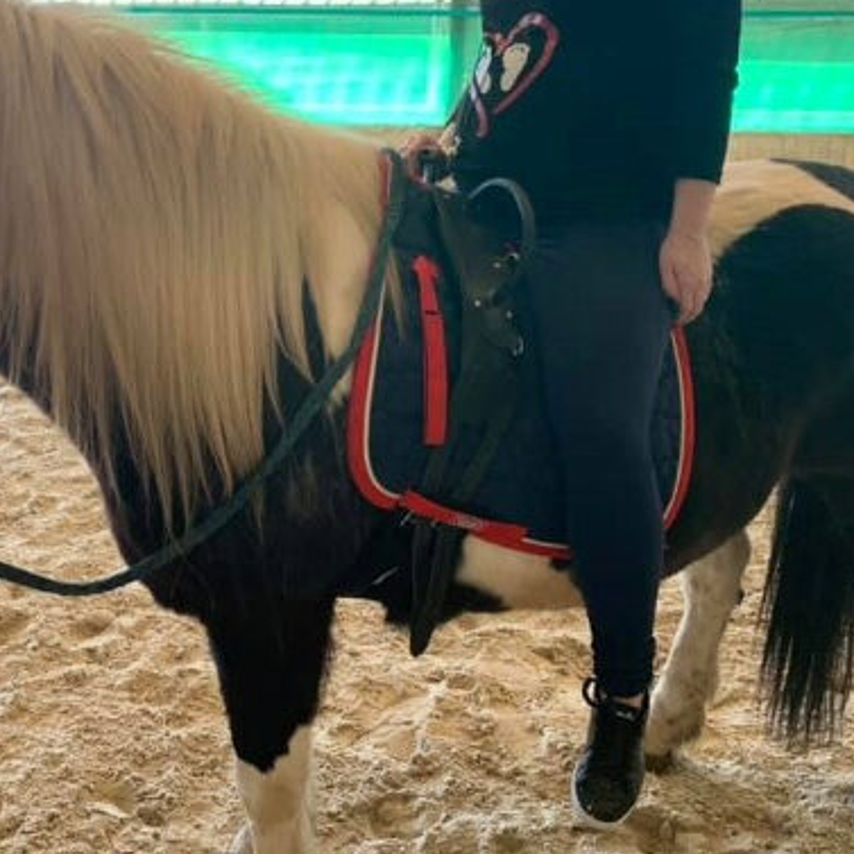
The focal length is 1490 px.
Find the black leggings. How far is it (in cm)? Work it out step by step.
Position in the image: (605, 427)
Edge pixels: (592, 227), (624, 694)
Apparent size = sqrt((624 - 592)^2 + (694 - 227)^2) = 468 px
True size ≈ 61.2 cm
Depth = focal length * true size / apparent size = 1490 * 61.2 / 468 = 194.8 cm
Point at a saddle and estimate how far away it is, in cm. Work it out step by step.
Position in the image: (467, 395)
Edge pixels: (427, 644), (440, 168)
Apparent size = sqrt((440 - 427)^2 + (644 - 168)^2) = 476 px
True size ≈ 63.1 cm
Depth = focal length * true size / apparent size = 1490 * 63.1 / 476 = 197.5 cm
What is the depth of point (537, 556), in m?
2.07
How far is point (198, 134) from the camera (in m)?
1.87
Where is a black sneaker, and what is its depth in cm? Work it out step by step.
Position in the image: (610, 762)
Edge pixels: (601, 827), (615, 701)
Apparent size = sqrt((615 - 601)^2 + (827 - 701)^2) = 127 px
True size ≈ 18.3 cm
Depth = focal length * true size / apparent size = 1490 * 18.3 / 127 = 214.7 cm
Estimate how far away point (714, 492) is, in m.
2.17
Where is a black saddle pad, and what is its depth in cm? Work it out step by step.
Position in the image: (526, 447)
Edge pixels: (354, 379), (685, 492)
Apparent size = sqrt((685 - 354)^2 + (492 - 379)^2) = 350 px
True size ≈ 45.9 cm
Depth = focal length * true size / apparent size = 1490 * 45.9 / 350 = 195.4 cm
